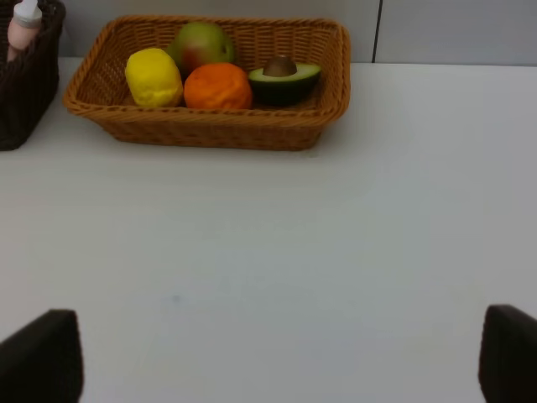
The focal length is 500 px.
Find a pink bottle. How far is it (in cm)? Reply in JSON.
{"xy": [24, 25], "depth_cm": 55.4}
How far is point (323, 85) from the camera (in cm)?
59.4
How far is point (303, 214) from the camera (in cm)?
50.0
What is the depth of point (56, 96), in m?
0.647
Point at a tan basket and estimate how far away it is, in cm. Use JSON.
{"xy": [211, 129], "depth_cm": 53.0}
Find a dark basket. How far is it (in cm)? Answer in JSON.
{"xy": [25, 93], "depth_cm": 55.1}
